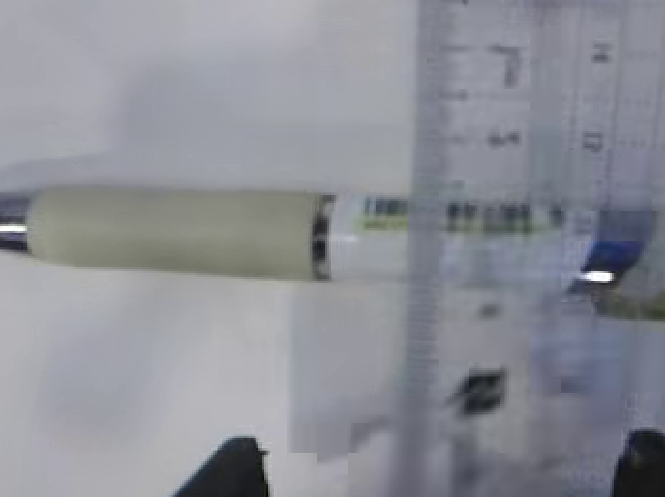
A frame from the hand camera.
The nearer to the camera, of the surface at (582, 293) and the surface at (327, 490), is the surface at (582, 293).
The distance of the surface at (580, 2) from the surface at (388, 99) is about 0.027 m.
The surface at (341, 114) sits 0.125 m from the camera.
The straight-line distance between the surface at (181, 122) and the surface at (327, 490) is 0.057 m.
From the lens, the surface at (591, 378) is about 0.126 m away.
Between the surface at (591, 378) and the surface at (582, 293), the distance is 0.016 m.
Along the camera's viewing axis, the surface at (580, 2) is 0.115 m out.
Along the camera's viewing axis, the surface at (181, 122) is 0.131 m out.
